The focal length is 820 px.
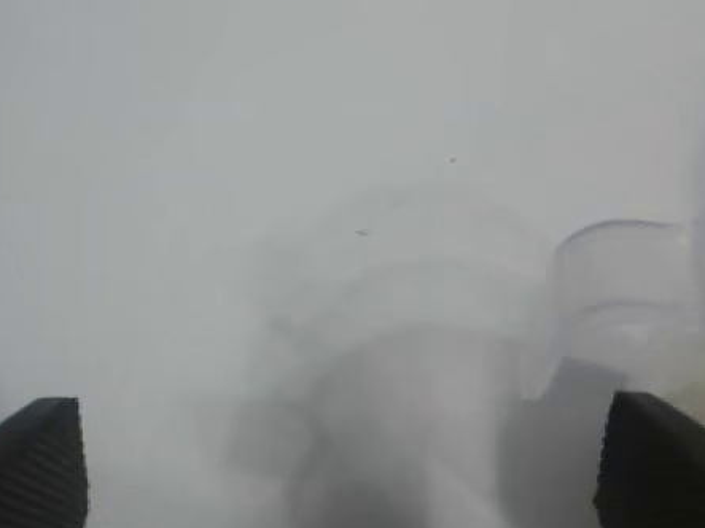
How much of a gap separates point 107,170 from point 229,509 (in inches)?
4.34

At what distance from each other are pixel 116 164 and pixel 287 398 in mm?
94

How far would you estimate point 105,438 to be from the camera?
190 mm

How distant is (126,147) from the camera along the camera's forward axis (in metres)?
0.247

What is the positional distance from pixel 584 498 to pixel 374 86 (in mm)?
146

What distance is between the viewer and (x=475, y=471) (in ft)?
0.612

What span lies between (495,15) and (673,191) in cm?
9.6

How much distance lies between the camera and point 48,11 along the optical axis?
0.942 ft

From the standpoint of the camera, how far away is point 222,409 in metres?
0.195

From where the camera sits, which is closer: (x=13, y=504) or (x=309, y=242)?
(x=13, y=504)

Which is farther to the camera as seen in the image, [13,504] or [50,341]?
[50,341]

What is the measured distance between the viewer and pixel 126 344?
0.674 ft

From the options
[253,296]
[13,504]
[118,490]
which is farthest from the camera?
[253,296]

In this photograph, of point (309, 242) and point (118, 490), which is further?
point (309, 242)

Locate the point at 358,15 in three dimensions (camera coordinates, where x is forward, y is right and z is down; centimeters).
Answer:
(29.3, 0.3, -8.8)

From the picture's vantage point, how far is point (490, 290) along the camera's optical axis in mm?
217

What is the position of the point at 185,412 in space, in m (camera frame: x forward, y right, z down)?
(0.194, -0.039, 0.035)

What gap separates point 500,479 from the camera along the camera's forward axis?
0.609 feet

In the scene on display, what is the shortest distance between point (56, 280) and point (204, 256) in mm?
39

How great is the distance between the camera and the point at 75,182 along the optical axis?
238 millimetres

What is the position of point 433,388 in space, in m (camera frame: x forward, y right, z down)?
(0.199, 0.020, 0.030)

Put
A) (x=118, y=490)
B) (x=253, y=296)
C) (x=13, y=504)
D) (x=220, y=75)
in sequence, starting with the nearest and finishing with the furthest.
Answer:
(x=13, y=504)
(x=118, y=490)
(x=253, y=296)
(x=220, y=75)

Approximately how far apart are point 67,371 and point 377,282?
80 millimetres
